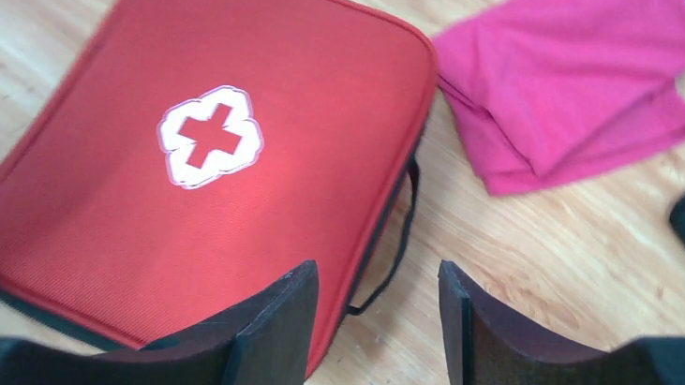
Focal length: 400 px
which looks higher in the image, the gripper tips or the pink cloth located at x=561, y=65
The pink cloth located at x=561, y=65.

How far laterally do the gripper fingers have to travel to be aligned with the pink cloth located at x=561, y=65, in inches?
6.0 inches to the right.

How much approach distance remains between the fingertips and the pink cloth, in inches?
9.7 inches.

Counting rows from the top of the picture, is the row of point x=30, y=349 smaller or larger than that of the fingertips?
Larger.

